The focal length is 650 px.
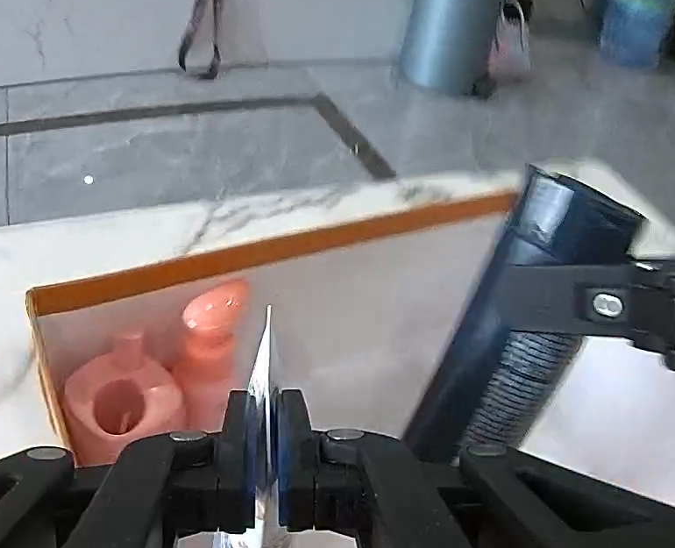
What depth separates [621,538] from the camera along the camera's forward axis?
68 millimetres

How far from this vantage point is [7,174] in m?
1.15

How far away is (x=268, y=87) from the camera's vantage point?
5.185 feet

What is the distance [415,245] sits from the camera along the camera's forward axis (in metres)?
0.37

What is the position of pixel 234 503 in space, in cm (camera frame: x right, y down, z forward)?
(-1.5, 3.5, 9.5)

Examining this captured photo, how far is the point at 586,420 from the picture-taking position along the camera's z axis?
36.7 cm

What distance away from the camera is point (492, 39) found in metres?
1.67

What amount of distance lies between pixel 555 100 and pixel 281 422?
76.76 inches

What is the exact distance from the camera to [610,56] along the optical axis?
92.38 inches

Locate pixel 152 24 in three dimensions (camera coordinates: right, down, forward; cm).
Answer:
(-44.5, -61.1, 147.5)

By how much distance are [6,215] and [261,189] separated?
48.2 cm

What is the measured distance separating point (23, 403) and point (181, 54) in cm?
138.5

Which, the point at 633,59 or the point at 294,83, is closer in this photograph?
the point at 294,83

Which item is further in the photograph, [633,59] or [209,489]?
[633,59]

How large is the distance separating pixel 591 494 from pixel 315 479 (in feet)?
0.14

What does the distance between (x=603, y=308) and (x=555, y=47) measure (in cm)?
240.4

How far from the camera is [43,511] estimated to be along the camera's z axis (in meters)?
0.08

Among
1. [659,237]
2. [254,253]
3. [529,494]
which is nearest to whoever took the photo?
[529,494]

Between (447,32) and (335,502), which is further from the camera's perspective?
(447,32)

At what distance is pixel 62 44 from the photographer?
140.3 cm

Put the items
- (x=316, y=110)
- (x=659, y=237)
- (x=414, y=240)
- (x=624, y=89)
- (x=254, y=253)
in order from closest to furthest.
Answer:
(x=254, y=253) → (x=414, y=240) → (x=659, y=237) → (x=316, y=110) → (x=624, y=89)

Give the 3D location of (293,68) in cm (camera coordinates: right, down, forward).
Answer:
(-11.3, -54.9, 169.9)

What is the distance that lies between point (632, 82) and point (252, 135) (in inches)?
61.09
